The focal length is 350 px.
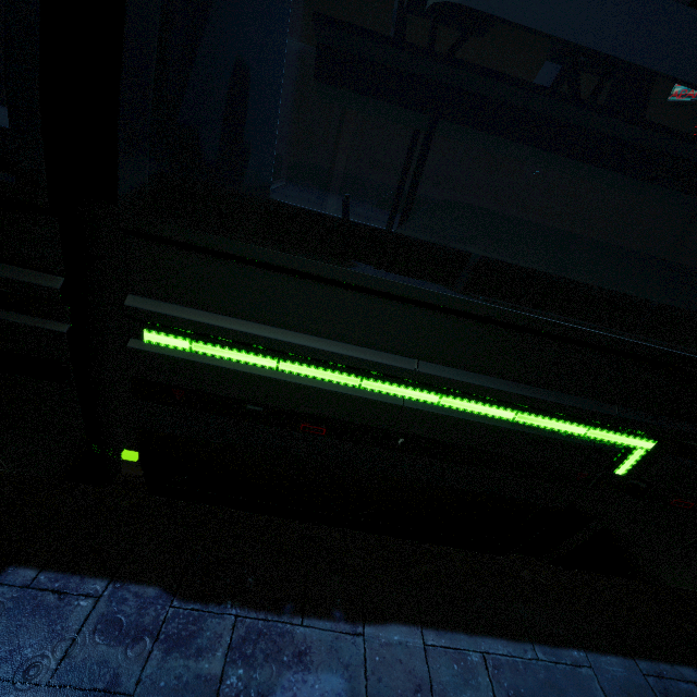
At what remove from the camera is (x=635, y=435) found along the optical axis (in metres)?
2.28

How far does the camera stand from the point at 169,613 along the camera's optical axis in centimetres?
214

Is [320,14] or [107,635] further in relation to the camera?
[107,635]

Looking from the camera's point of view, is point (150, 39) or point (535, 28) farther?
point (535, 28)

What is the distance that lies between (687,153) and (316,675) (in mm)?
3981

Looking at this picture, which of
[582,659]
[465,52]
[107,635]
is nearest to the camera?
[107,635]

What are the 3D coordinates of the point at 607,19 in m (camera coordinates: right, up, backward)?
(1.15, 1.47, -1.55)

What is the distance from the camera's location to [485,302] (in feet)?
6.09

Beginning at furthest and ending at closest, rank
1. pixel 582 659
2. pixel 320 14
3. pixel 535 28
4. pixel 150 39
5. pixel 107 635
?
pixel 582 659, pixel 107 635, pixel 320 14, pixel 535 28, pixel 150 39

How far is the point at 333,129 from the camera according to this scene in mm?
7391

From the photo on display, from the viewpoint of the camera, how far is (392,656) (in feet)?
7.32

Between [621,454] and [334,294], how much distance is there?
87.7 inches

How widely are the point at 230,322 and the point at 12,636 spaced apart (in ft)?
6.75

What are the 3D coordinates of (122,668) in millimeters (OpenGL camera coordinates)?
(-1217, -1722, -1877)

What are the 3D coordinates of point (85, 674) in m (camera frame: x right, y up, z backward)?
(-1.37, -1.70, -1.82)

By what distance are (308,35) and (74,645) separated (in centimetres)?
2714

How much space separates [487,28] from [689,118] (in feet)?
102

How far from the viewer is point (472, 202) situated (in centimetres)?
2416

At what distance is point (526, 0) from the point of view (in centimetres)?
153

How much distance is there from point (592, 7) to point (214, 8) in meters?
1.83

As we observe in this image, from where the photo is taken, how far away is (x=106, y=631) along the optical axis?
200 cm

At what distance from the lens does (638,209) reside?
9.34m

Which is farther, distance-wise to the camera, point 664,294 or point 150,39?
point 664,294
